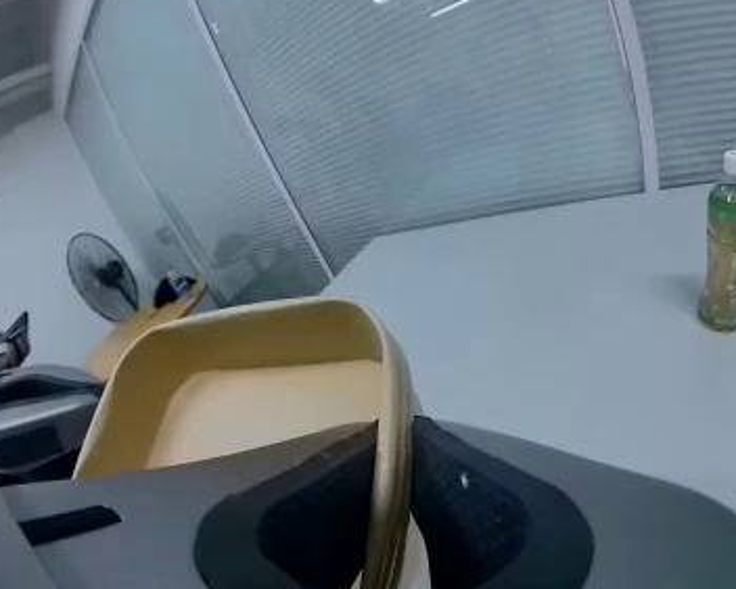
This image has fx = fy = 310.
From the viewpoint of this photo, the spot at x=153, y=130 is 48 inches away.
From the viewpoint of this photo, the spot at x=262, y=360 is 6 inches away.
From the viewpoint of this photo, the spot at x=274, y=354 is 6 inches away.
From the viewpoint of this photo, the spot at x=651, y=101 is 16 inches away.
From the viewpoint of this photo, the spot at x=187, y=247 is 68 inches away.
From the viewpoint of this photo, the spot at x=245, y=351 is 6 inches away.
